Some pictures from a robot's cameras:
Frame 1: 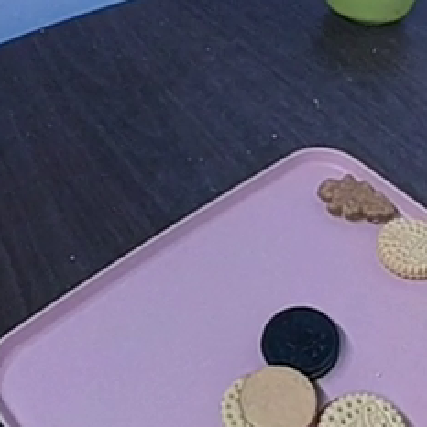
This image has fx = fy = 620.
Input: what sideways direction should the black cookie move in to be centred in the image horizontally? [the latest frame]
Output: left
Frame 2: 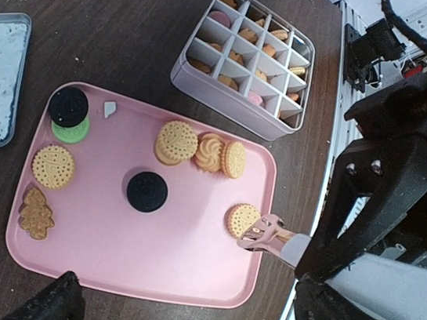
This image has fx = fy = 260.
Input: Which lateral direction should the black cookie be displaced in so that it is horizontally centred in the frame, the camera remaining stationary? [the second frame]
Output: right
